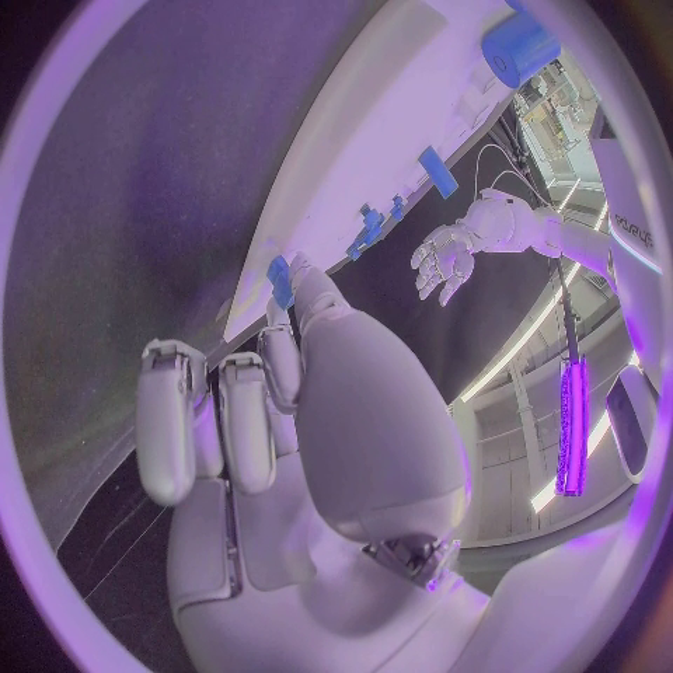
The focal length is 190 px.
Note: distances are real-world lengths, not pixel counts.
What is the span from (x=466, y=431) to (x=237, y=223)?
2.784 metres

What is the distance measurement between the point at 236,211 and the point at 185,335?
0.087m

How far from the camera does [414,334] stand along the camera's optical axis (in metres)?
1.084

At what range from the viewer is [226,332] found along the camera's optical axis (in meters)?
0.176

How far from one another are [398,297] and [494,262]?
66.0 cm

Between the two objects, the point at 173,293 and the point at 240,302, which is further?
the point at 240,302

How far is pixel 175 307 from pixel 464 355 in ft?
4.616

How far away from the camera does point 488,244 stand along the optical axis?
278 mm

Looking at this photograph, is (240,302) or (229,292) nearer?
(229,292)

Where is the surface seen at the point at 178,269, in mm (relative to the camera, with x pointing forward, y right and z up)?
(63, -64, 22)

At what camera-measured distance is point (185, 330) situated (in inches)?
4.13

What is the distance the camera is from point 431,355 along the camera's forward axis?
1.114m

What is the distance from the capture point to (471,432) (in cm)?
202.0

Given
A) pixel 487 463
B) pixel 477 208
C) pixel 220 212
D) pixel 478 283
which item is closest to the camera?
pixel 220 212

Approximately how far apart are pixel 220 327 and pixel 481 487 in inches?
125.98

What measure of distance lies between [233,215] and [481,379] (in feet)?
8.826

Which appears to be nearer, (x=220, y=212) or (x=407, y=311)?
(x=220, y=212)

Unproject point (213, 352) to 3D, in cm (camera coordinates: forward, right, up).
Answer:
(18.9, -13.0, -1.5)

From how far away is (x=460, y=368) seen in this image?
1.112 metres

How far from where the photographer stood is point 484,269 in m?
0.893

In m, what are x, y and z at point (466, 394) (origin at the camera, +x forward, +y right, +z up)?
(2.009, 1.739, -0.602)

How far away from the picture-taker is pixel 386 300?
1040 millimetres

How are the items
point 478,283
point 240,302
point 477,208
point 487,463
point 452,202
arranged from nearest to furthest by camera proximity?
point 240,302 → point 477,208 → point 452,202 → point 478,283 → point 487,463
